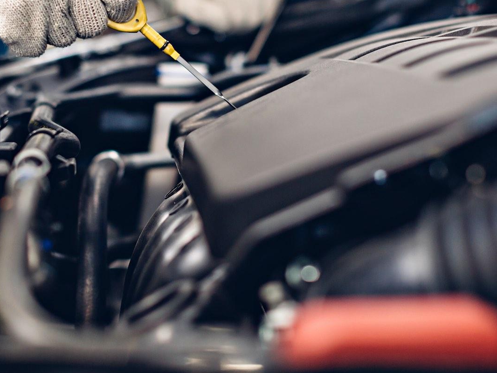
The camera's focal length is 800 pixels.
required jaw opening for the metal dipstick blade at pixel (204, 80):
0.2 in
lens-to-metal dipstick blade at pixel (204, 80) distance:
23.0 in
